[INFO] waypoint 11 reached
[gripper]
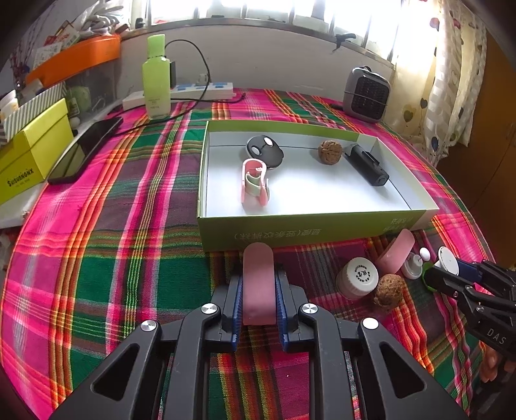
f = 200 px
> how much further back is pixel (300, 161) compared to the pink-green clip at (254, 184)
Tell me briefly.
Pixel (300, 161) is 5.1 centimeters farther back.
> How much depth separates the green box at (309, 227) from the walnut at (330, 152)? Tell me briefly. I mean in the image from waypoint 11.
Roughly 8.0 centimeters farther from the camera.
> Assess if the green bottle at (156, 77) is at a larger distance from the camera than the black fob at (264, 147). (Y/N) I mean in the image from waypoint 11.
Y.
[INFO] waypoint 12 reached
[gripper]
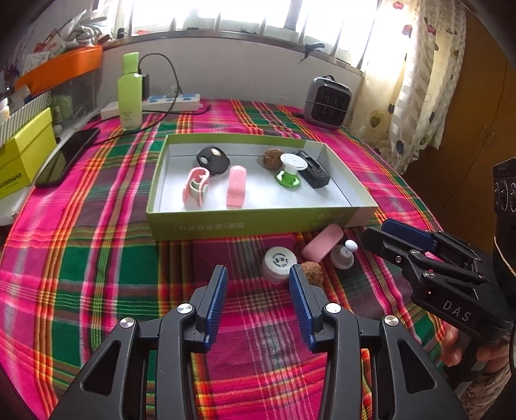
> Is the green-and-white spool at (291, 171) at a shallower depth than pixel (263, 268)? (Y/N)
N.
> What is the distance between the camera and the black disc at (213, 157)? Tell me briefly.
Its depth is about 23.0 centimeters.
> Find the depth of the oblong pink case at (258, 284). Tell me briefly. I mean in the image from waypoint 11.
About 10.2 centimeters.
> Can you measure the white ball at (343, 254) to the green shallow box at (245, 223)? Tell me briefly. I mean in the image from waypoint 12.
I'd say 9.5 centimeters.
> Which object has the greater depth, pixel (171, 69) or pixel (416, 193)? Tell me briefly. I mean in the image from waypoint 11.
My answer is pixel (171, 69).
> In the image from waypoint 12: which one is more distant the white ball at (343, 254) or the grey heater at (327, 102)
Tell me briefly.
Probably the grey heater.
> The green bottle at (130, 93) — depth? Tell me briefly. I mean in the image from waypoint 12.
I'd estimate 24.6 centimeters.
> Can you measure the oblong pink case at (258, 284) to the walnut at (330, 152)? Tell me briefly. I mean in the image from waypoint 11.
About 17.4 centimeters, straight-line.
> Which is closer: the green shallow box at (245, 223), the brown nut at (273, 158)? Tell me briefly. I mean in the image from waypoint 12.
The green shallow box, by the look of it.
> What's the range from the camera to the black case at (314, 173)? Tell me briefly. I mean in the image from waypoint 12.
Roughly 25.2 centimeters.
